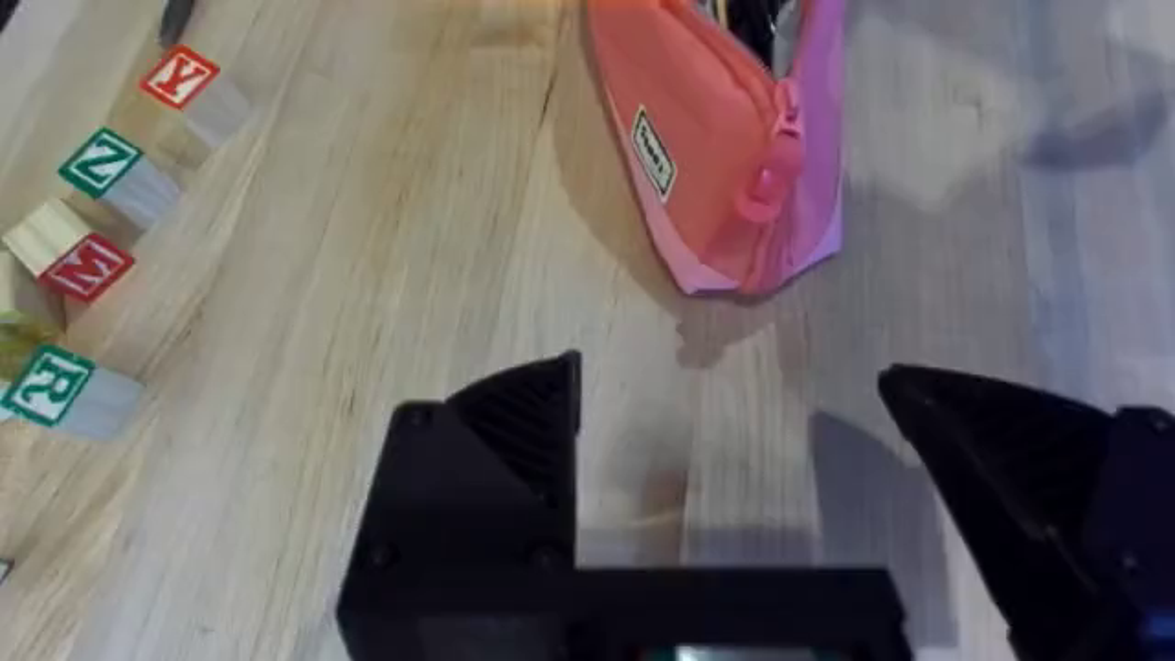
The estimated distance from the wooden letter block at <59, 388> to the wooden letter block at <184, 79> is 15 centimetres.
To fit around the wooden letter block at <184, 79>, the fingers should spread 3 centimetres.
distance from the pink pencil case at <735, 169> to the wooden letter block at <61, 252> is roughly 29 centimetres
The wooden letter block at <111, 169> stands 3 centimetres high.
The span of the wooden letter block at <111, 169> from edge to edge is 3 centimetres.
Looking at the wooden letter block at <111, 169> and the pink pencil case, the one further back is the wooden letter block.
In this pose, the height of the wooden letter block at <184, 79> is 3 centimetres.
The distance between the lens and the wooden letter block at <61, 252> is 29 centimetres.
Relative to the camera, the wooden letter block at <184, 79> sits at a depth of 32 centimetres.
